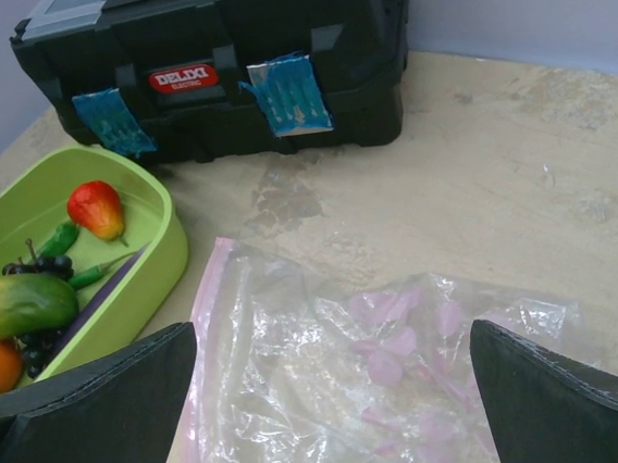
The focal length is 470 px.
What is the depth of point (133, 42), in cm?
46.6
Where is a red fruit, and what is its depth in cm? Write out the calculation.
Position in the image: (93, 205)
Edge pixels: (74, 191), (124, 224)
Apparent span = √((124 − 74)² + (224 − 191)²) = 60 px
True span ≈ 7.0 cm
Depth = focal length × true span ÷ apparent span = 470 × 7.0 ÷ 60 = 54.8 cm
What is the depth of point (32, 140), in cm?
78.8
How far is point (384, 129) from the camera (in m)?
0.516
